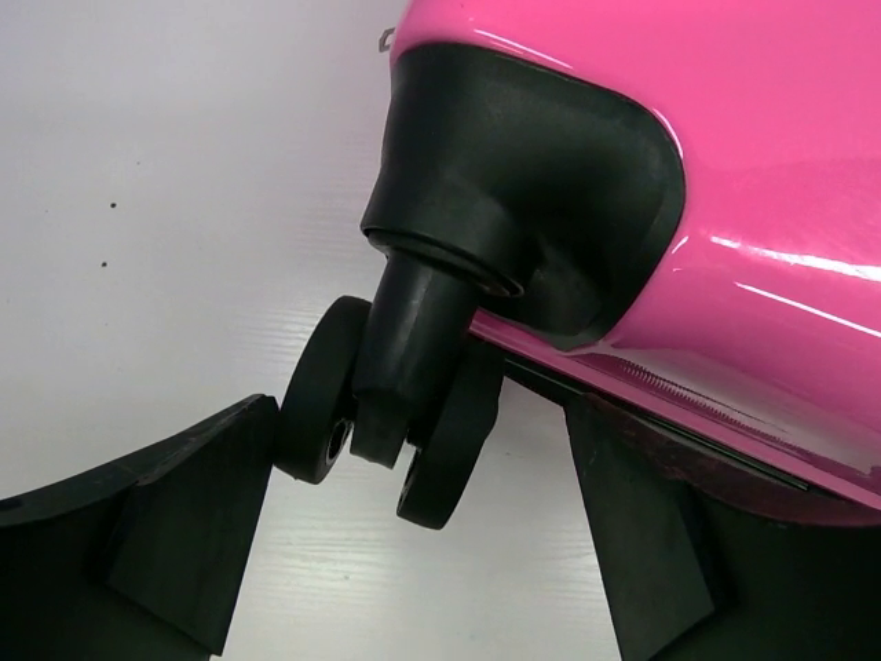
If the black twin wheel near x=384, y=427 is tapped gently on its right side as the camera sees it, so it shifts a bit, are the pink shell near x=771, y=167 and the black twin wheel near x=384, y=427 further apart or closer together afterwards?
Further apart
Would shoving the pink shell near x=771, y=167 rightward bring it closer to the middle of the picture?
No
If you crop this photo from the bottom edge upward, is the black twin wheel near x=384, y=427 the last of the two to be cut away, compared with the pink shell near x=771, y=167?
No
